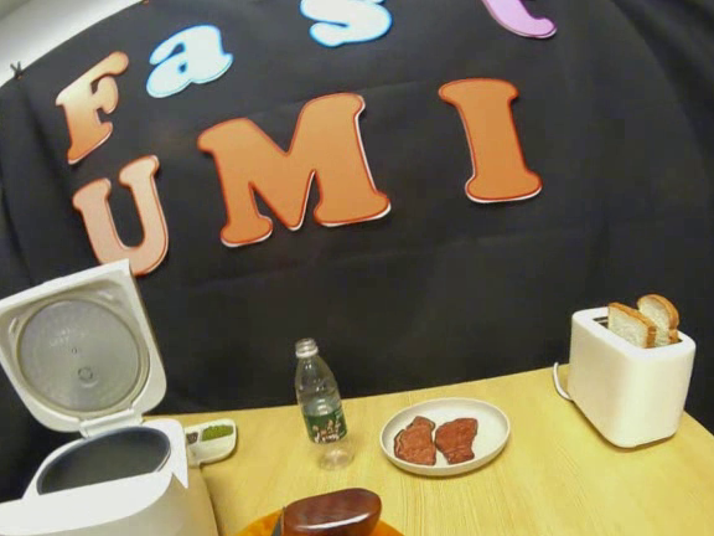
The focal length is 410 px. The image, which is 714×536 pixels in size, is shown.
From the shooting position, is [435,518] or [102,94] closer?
[435,518]

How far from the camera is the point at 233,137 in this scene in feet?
2.58

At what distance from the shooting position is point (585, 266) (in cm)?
76.3

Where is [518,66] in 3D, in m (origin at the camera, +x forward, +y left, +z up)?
(0.721, -0.362, 0.518)

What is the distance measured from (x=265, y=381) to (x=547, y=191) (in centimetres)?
77.9

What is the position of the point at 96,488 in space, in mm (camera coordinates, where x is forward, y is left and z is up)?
(241, 227, -210)

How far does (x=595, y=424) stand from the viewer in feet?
1.52

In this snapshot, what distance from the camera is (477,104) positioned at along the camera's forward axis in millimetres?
743

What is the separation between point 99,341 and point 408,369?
608mm

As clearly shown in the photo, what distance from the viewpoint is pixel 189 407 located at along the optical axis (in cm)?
88.9

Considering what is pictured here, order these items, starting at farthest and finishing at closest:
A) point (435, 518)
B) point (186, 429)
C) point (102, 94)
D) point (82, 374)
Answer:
1. point (102, 94)
2. point (186, 429)
3. point (82, 374)
4. point (435, 518)

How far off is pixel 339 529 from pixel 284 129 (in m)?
0.82

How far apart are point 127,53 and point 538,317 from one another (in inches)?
48.52

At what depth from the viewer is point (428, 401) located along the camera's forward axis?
0.65 m

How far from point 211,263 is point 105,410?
1.480 feet

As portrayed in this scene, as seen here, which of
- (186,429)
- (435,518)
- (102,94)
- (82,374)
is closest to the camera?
(435,518)

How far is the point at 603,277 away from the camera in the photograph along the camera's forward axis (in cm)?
76.1

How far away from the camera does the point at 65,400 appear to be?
1.363 feet

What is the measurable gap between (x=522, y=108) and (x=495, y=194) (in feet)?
0.77

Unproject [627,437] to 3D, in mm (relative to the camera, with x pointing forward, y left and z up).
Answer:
(396, -373, -228)

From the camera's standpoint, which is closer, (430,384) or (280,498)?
(280,498)

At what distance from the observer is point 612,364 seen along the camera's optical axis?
0.43 meters

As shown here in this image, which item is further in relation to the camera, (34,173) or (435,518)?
(34,173)
